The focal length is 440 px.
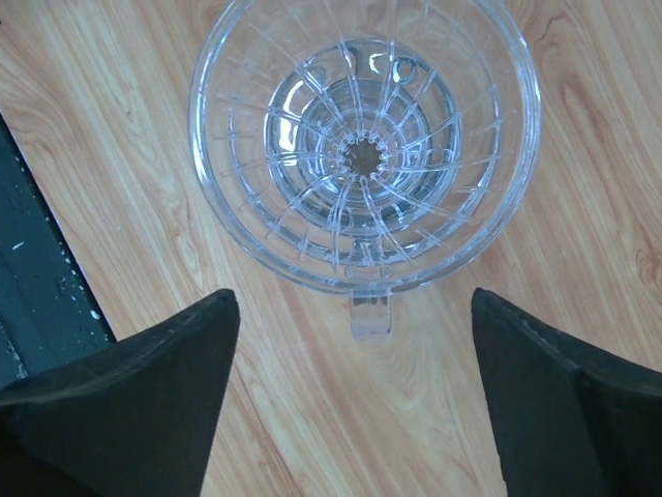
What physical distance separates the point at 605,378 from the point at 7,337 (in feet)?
1.220

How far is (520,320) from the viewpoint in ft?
0.351

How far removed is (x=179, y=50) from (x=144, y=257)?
0.144 meters

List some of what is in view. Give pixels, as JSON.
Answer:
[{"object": "dripper", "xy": [364, 155]}]

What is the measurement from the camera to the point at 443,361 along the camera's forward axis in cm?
30.7

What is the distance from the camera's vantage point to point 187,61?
305 millimetres

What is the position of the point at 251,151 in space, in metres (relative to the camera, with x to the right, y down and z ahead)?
(-0.027, -0.033, 0.154)

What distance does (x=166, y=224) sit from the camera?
0.314 metres

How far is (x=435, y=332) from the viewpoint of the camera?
30.6cm

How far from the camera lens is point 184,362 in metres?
0.105

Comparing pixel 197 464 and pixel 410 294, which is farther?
pixel 410 294

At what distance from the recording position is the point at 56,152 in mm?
315

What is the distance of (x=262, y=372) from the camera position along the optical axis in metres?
0.317

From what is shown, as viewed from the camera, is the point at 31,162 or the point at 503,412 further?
the point at 31,162

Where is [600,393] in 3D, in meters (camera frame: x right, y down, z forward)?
(0.042, 0.023, 0.066)

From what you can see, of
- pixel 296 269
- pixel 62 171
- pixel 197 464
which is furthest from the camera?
pixel 62 171

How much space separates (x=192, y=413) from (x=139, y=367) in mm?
31

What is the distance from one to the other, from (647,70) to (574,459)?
31.1 centimetres
